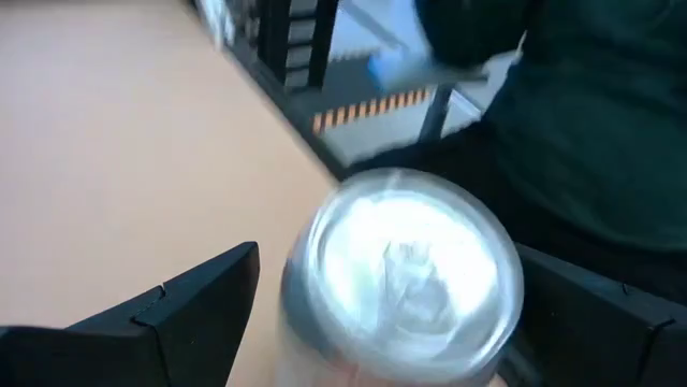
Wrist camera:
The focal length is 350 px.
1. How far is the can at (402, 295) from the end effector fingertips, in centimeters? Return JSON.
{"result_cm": 3.3}
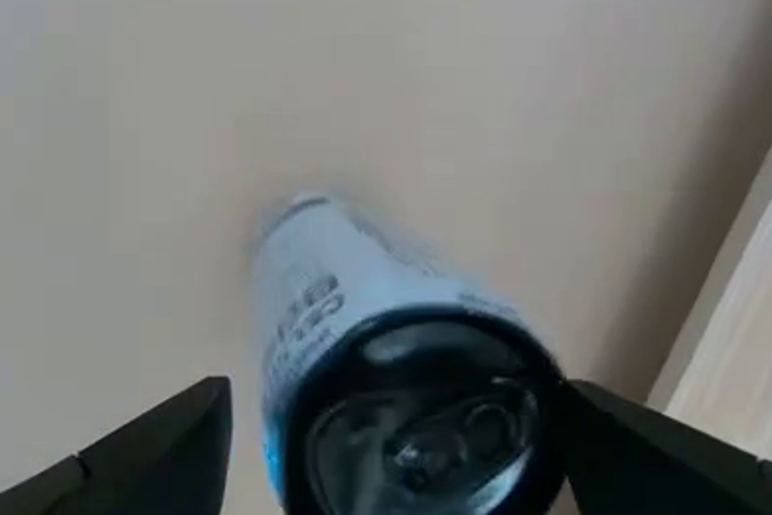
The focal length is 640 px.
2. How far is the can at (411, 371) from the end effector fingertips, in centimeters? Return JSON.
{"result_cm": 1.3}
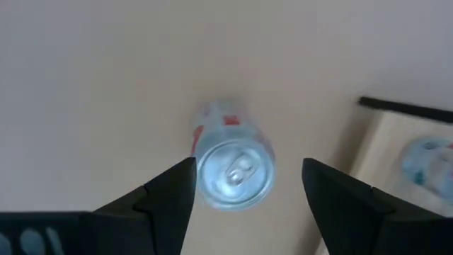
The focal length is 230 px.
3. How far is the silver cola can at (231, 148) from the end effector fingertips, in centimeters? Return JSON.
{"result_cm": 4.2}
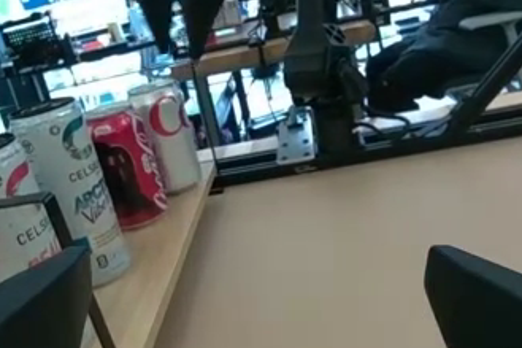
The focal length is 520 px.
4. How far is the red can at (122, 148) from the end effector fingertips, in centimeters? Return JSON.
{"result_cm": 40.0}
